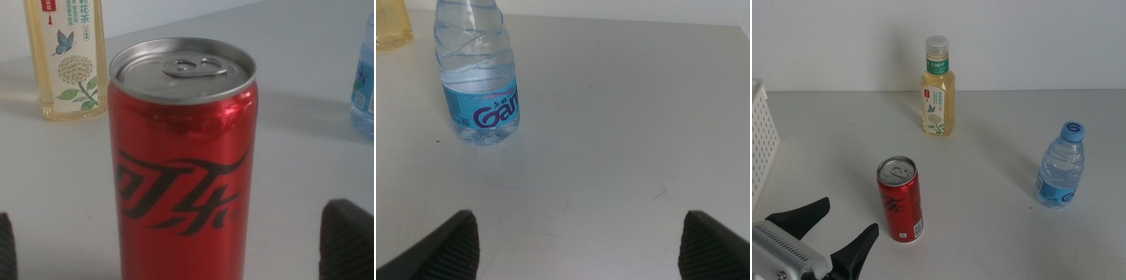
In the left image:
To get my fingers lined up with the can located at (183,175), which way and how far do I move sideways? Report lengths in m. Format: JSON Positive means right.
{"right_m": 0.006}
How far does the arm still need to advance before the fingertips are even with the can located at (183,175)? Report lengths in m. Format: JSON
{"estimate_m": 0.055}
